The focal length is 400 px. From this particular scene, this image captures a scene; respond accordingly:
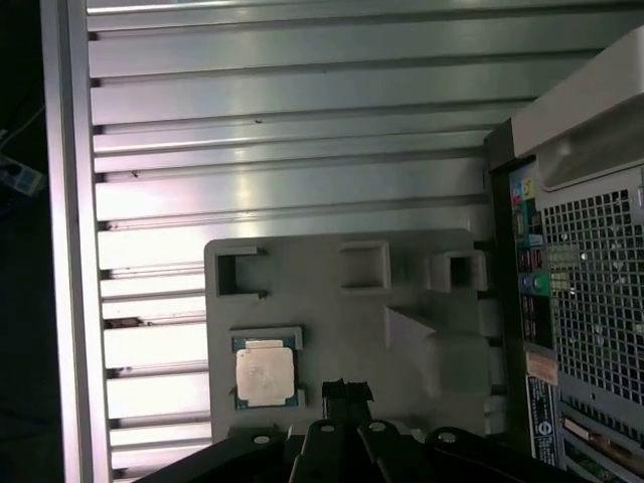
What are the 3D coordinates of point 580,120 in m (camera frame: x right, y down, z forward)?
(0.137, -0.067, 0.209)

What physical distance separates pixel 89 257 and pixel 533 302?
0.35 m

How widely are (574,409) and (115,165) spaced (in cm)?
38.6

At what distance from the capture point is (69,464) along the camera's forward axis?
0.31 metres

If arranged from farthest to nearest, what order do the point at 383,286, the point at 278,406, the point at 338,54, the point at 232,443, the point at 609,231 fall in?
the point at 338,54, the point at 278,406, the point at 383,286, the point at 609,231, the point at 232,443

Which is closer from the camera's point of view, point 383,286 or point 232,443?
point 232,443

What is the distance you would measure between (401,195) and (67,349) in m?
0.30

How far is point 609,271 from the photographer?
0.22 meters

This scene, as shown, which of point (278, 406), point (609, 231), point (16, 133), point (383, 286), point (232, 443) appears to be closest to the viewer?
point (232, 443)

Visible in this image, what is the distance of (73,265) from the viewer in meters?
0.32

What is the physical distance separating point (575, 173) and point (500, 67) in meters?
0.14

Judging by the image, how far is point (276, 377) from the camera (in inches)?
11.76

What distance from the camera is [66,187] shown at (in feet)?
1.06

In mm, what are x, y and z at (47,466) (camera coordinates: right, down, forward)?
(-772, 619, 1108)

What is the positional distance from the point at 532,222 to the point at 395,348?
0.447 feet

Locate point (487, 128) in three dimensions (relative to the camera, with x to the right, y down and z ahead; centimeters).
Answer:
(14.0, -10.0, 33.5)

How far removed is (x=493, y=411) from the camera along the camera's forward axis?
0.32m

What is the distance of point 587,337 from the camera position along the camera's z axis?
0.24 meters

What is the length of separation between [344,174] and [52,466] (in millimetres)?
1293

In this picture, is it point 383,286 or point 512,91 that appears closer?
point 383,286

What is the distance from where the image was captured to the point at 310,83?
1.083 ft

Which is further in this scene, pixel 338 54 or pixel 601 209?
pixel 338 54

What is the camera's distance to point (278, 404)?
0.30 m
